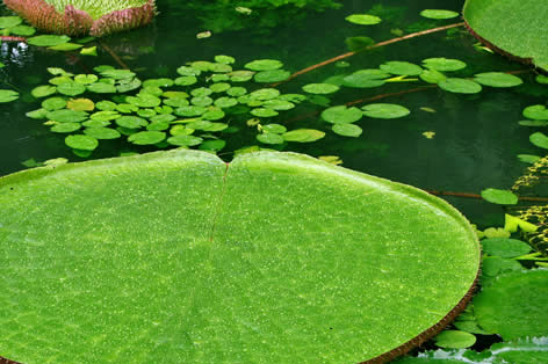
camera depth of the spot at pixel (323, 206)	283 centimeters
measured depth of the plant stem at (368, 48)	397 centimeters
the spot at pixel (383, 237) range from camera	274 centimeters
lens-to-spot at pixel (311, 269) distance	264 centimeters
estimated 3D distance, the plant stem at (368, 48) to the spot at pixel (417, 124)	66 centimeters
